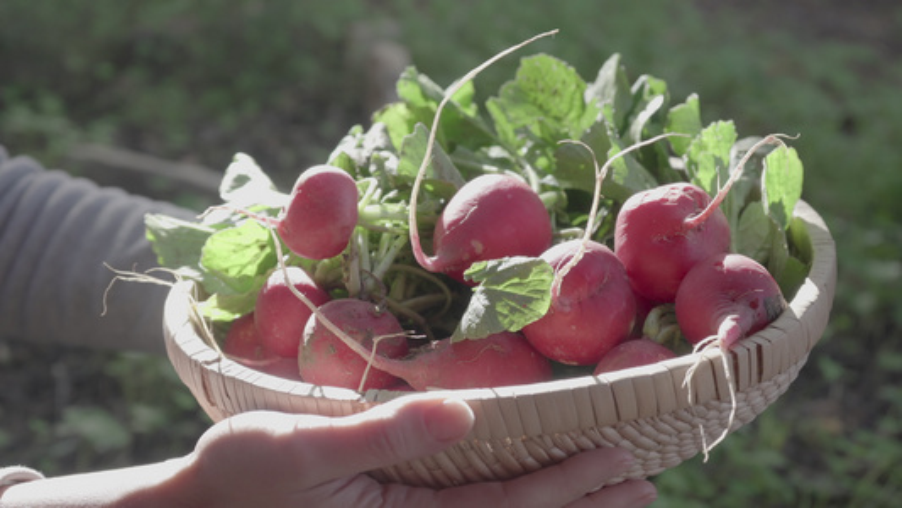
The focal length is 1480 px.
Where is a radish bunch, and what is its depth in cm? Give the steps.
Location: (498, 239)
Edges: (168, 265), (792, 204)
Size in the image = √((792 - 168)² + (265 - 204)²) = 627 px
True size ≈ 25.7 cm
Distance = focal length × true size / size in the image = 1480 × 25.7 / 627 = 60.7 cm
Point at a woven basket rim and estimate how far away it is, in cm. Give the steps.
Location: (596, 390)
Edges: (190, 385), (819, 334)
Size in the image = √((819 - 190)² + (385 - 334)²) = 631 px
True size ≈ 23.6 cm
Distance = focal length × true size / size in the image = 1480 × 23.6 / 631 = 55.4 cm
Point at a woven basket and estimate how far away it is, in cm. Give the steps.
Location: (550, 405)
Edges: (205, 410), (799, 369)
Size in the image = √((799 - 205)² + (410 - 369)²) = 595 px
True size ≈ 21.8 cm
Distance = focal length × true size / size in the image = 1480 × 21.8 / 595 = 54.2 cm
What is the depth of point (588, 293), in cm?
56.7
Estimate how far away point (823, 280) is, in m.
0.584
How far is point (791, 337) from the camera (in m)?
0.549
